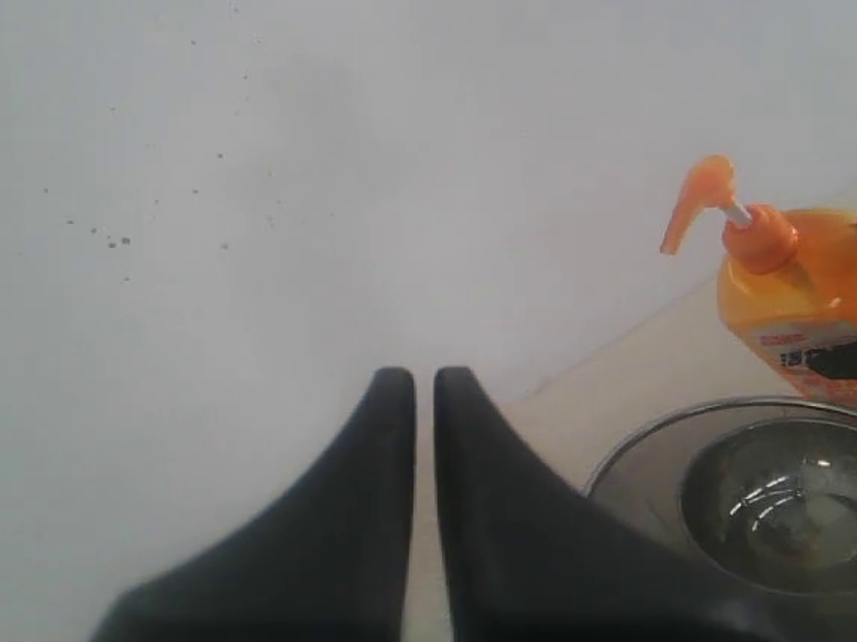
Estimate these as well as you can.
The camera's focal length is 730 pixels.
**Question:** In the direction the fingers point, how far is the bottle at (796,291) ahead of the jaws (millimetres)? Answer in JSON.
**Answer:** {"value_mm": 288}

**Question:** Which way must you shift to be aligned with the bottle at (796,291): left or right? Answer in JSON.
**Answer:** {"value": "right"}

